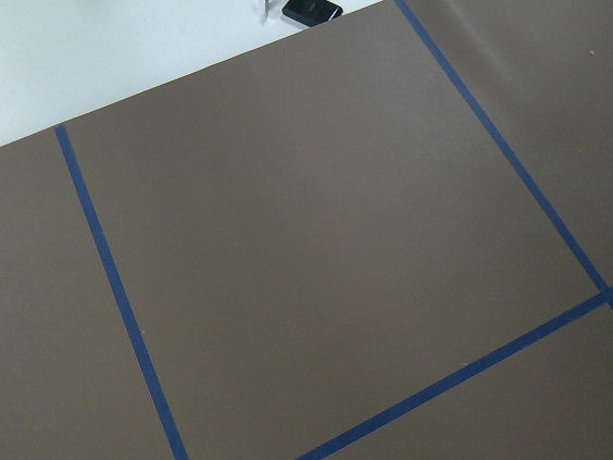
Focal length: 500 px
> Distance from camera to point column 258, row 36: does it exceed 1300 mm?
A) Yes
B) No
B
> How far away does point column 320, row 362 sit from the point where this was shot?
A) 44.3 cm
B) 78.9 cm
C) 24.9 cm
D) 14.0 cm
A
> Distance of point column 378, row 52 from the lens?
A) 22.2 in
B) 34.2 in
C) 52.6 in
A
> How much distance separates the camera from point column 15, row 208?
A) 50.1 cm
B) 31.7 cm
A
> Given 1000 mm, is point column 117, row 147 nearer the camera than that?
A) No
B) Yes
B
